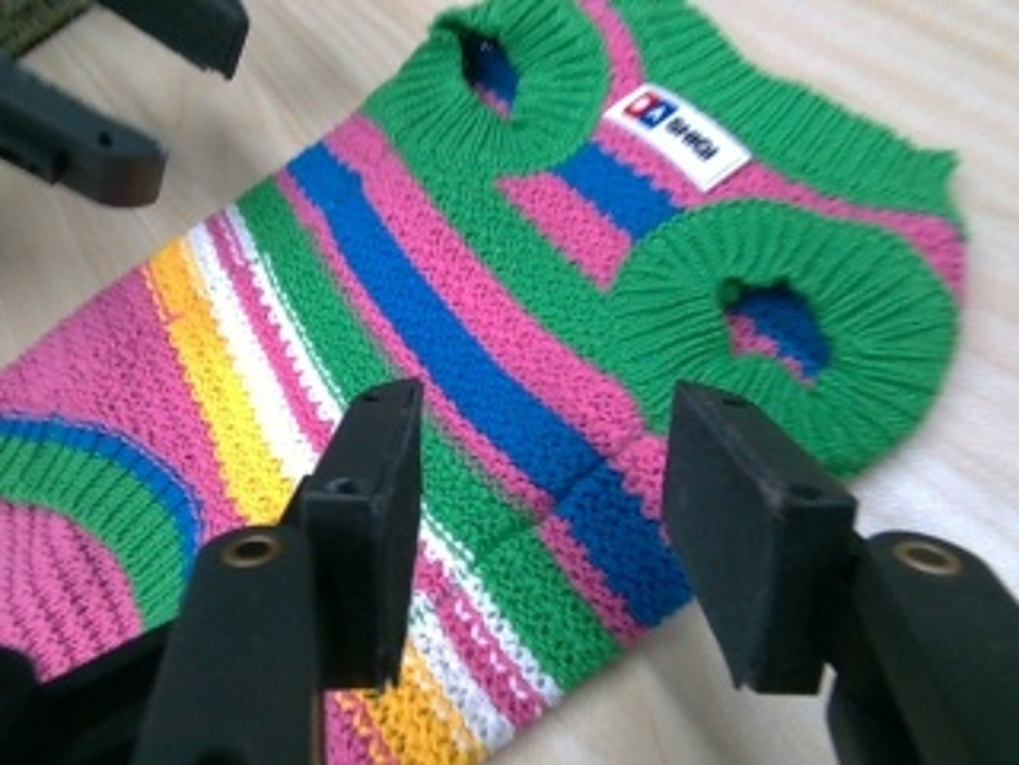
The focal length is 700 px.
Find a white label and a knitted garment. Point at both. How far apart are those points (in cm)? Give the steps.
White label: pixel (654, 113), depth ≈ 17.1 cm
Knitted garment: pixel (485, 247), depth ≈ 17.0 cm
Difference across the image ≈ 5.3 cm
Depth difference = 17.1 − 17.0 = 0.1 cm
Straight-line distance = √(difference across the image² + depth difference²) = √(5.3² + 0.1²) = 5.3 cm
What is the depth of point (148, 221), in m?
0.224
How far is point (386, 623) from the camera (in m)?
0.074
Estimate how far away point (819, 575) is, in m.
0.069
